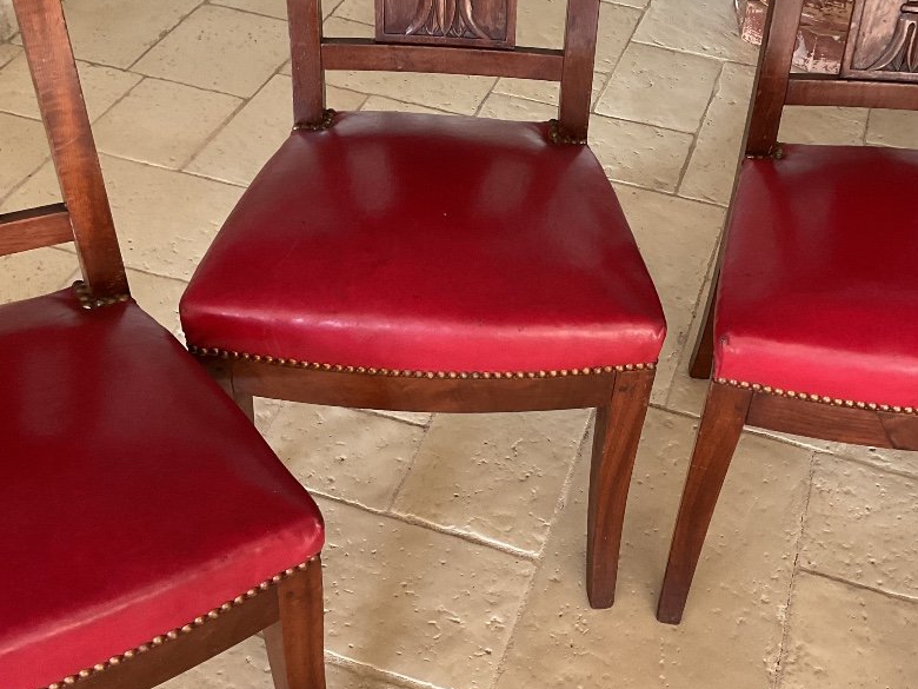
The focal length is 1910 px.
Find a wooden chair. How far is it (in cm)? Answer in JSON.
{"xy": [443, 191], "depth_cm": 191.3}
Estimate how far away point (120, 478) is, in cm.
160.2
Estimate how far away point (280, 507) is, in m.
1.616
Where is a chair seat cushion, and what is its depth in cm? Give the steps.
Location: (426, 253)
Endpoints: (206, 253), (643, 262)
Apparent span = √((643 - 206)² + (262 - 253)²) = 437 px
Actual span ≈ 41.9 cm
Depth = focal length × actual span / apparent span = 1910 × 41.9 / 437 = 183.1 cm
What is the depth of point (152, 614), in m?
1.560
